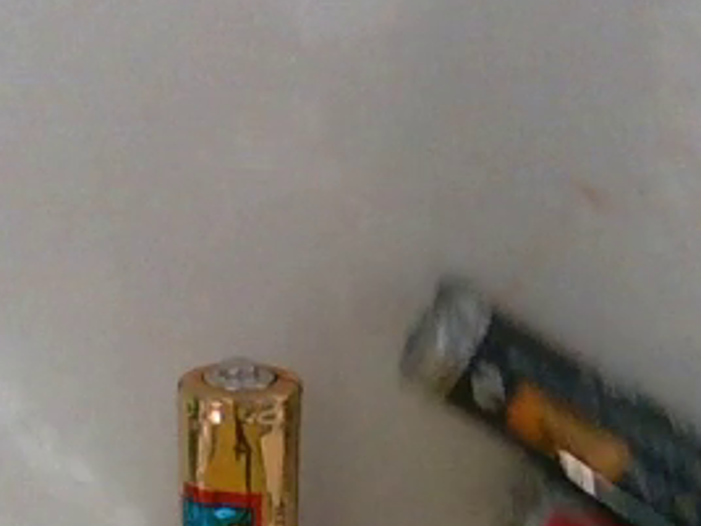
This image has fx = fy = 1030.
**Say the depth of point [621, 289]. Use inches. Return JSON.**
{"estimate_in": 3.6}

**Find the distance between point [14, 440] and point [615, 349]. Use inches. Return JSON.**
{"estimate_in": 2.3}

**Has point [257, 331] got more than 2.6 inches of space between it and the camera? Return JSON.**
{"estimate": true}

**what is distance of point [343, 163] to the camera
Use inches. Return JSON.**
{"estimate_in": 3.7}

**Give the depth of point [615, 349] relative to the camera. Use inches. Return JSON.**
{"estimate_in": 3.7}

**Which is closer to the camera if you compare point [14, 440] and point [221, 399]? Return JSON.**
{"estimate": "point [221, 399]"}

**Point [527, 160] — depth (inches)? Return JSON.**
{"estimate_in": 3.6}

